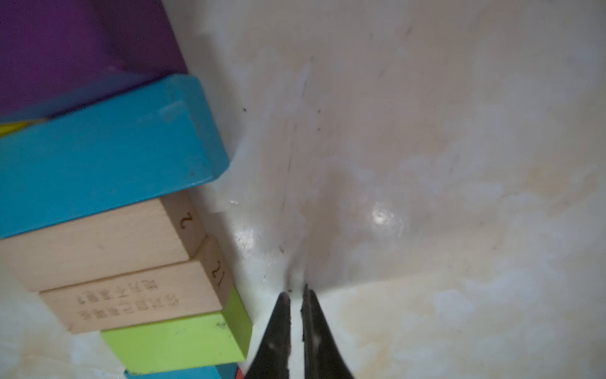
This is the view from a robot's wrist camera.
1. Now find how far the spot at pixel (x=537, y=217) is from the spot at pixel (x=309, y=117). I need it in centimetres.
9.6 centimeters
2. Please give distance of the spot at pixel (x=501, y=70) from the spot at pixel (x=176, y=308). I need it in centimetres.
14.1 centimeters
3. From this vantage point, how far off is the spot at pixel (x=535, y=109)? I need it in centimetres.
6.9 centimeters
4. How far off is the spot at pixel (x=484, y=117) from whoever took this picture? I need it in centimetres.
7.1 centimeters
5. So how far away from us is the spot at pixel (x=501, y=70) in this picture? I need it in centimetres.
6.6 centimeters
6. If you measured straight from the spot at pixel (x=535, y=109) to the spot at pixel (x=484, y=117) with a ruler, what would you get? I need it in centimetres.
1.5 centimeters
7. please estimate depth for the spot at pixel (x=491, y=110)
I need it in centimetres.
7.0 centimeters
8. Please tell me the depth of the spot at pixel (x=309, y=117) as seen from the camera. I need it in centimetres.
7.3 centimeters
